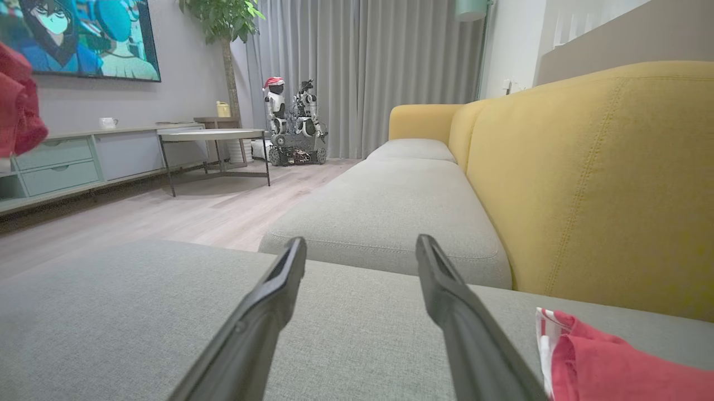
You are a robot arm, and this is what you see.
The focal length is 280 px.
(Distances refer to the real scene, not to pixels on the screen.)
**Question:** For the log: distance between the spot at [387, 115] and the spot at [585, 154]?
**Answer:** 334.8 cm.

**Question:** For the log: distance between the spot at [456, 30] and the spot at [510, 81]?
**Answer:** 162.2 cm.

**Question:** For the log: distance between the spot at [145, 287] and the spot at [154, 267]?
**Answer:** 7.3 cm.

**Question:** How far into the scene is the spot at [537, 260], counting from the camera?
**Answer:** 49.3 cm.

